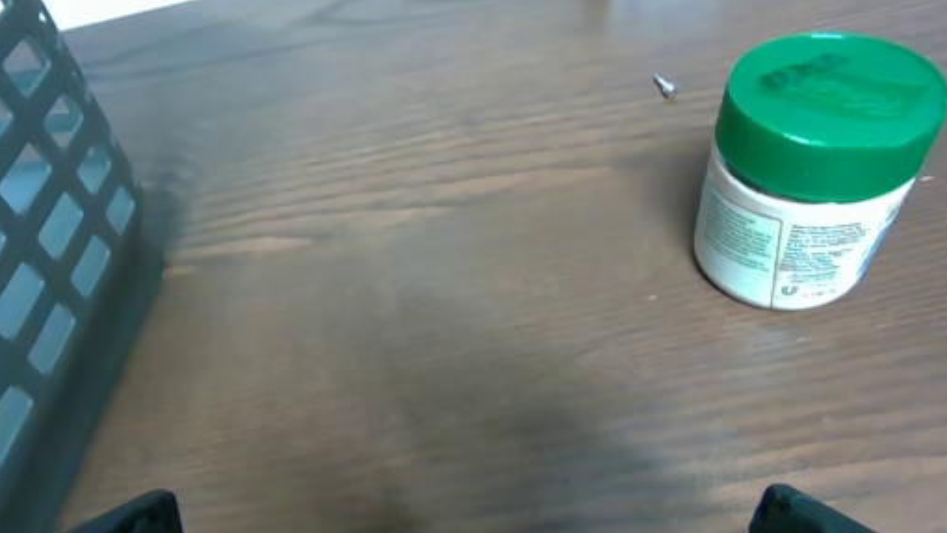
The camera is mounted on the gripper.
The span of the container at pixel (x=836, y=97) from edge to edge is 0.067 m.
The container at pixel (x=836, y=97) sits 0.193 m from the camera.
